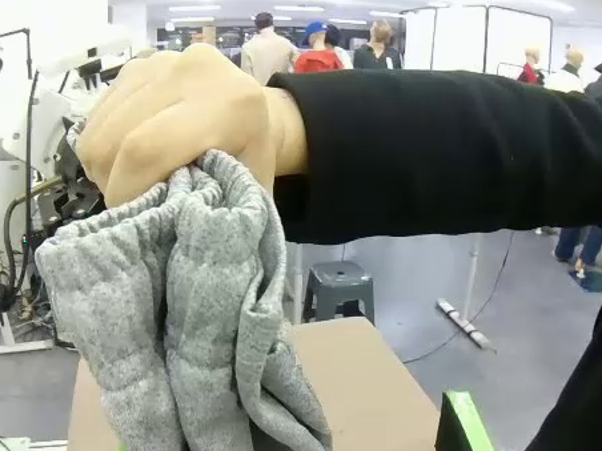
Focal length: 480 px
Q1. From where the camera is, is the spot at pixel [397, 338] the more distant one compared to the fabric at [181, 337]?
A1. yes

Q2. Which is nearer to us in this shot, the spot at pixel [400, 115] or the spot at pixel [540, 374]?
A2. spot at pixel [400, 115]

Q3. Depth comparison between the spot at pixel [538, 262] and the spot at pixel [396, 435]: which is farther?
A3. spot at pixel [538, 262]

Q4. Report the depth value at the spot at pixel [173, 358]. [cm]
A4. 11.3

